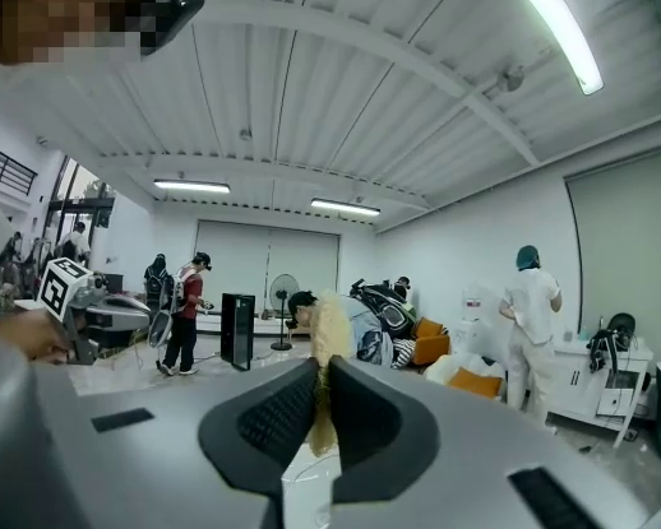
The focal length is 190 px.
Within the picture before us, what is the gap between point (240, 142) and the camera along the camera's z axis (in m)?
1.972

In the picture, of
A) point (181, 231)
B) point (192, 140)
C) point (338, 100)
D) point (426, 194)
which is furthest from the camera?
point (181, 231)

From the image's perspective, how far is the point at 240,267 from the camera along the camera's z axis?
13.709ft

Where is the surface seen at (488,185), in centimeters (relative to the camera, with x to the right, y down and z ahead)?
(215.3, -108.4, 209.4)

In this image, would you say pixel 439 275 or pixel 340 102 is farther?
pixel 439 275

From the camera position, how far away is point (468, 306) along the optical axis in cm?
221.3

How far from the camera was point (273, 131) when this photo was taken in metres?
1.840

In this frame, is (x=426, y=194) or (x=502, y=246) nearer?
(x=502, y=246)

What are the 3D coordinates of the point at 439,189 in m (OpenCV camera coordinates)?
(1.807, -1.249, 2.829)

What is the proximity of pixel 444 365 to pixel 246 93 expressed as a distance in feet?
11.799

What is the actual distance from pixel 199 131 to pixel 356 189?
2.235 m

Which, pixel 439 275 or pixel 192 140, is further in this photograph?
pixel 439 275

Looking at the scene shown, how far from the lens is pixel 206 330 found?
3697mm

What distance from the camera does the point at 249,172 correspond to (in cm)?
235.8

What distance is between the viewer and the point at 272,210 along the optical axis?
14.200ft

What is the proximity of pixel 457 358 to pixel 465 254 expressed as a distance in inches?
61.80

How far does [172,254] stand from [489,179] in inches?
239.51

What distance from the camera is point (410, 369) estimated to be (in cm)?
262.5

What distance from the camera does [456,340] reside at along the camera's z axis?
2.269 metres

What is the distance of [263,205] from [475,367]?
4.667 metres

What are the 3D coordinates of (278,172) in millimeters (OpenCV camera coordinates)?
(-712, -1271, 2463)

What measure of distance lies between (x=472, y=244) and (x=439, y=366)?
183.7cm

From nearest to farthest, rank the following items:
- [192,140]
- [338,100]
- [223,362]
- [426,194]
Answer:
[338,100], [192,140], [223,362], [426,194]
